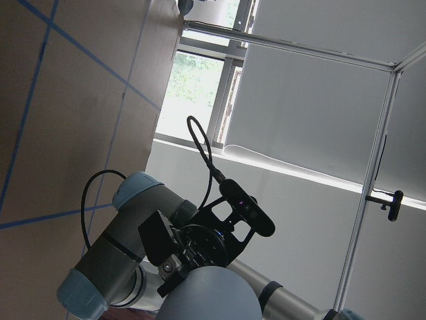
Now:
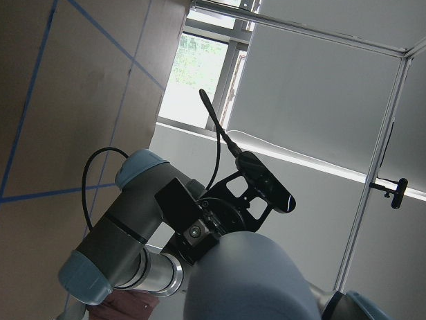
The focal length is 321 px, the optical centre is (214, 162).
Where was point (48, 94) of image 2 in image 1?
[41, 122]
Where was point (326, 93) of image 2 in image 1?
[322, 105]
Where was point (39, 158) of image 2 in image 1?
[34, 184]
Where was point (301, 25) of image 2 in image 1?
[291, 43]
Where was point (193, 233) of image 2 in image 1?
[167, 267]
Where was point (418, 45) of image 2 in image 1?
[407, 59]
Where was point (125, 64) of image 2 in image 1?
[119, 88]
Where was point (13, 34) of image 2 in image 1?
[6, 68]
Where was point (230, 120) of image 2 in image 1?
[228, 135]
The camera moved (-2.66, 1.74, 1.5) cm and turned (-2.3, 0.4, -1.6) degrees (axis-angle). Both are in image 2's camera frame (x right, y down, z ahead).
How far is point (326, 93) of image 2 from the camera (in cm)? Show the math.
Match in image 1: (322, 105)
Lens distortion: small
Without the rotation = (322, 105) rotated by (2.3, -0.4, 1.6) degrees = (322, 95)
Disparity in x = 322 - 326 = -4 px, too small to triangulate
Depth by eye ≈ 242.4 cm
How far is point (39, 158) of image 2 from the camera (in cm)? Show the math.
Match in image 1: (34, 184)
Lens distortion: small
Without the rotation = (34, 184) rotated by (2.3, -0.4, 1.6) degrees = (31, 166)
Disparity in x = 31 - 39 = -8 px, too small to triangulate
Depth by eye ≈ 66.2 cm
